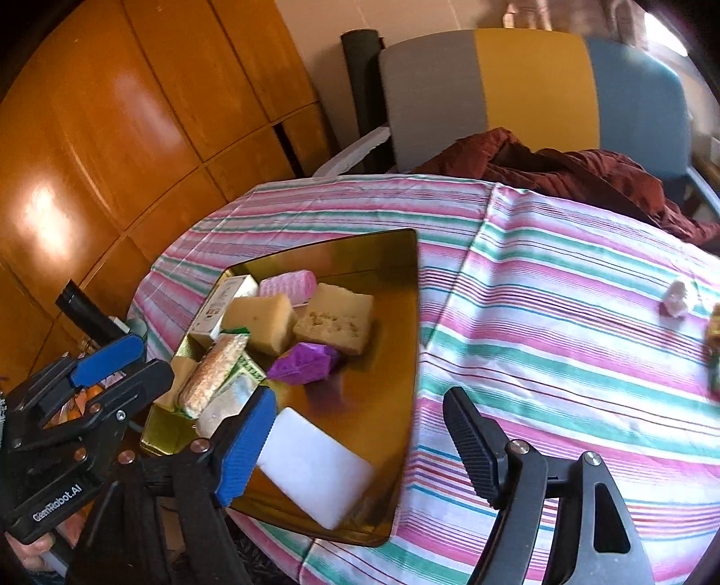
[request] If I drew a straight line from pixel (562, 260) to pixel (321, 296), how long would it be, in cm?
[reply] 27.1 centimeters
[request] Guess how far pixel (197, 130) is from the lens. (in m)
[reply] 0.717 meters
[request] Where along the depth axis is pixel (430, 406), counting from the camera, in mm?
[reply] 206 millimeters
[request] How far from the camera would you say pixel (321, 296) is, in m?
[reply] 0.271 meters
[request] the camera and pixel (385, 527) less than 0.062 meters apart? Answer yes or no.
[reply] no
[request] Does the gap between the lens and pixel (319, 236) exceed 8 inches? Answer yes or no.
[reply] yes
